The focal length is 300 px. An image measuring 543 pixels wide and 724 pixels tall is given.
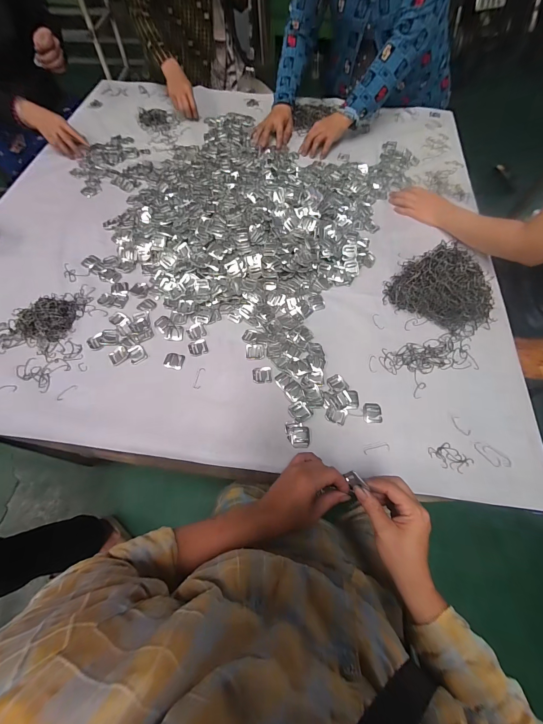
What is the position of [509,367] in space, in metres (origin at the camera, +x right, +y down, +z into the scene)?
(0.450, 0.011, 0.562)

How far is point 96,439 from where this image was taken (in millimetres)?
494

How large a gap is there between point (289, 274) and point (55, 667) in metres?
0.61

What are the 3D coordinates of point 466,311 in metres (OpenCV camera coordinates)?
(0.358, -0.092, 0.546)

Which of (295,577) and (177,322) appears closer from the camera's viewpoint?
(295,577)

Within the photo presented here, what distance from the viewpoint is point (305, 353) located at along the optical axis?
1.851 ft

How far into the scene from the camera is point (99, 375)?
0.54 meters

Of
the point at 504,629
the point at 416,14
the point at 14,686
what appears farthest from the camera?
the point at 504,629

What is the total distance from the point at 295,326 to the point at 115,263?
1.395 ft

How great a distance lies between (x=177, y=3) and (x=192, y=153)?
0.58 meters

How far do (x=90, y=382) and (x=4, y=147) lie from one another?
1048 mm

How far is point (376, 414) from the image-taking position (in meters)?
0.52

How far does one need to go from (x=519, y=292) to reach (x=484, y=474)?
18.89 inches

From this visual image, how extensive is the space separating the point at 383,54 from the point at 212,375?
916 millimetres

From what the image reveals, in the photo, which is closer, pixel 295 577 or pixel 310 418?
pixel 295 577

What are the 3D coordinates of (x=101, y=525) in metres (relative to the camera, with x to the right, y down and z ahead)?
(-0.577, 0.553, 1.005)

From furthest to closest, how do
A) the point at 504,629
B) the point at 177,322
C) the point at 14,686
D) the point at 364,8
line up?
the point at 504,629 > the point at 364,8 > the point at 177,322 > the point at 14,686

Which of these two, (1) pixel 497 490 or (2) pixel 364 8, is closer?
(1) pixel 497 490

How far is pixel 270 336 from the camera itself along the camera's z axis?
580 mm

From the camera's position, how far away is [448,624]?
29.7 cm

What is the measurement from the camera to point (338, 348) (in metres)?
0.58

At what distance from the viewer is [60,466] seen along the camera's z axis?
44.95 inches

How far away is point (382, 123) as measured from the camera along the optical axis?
0.96 meters
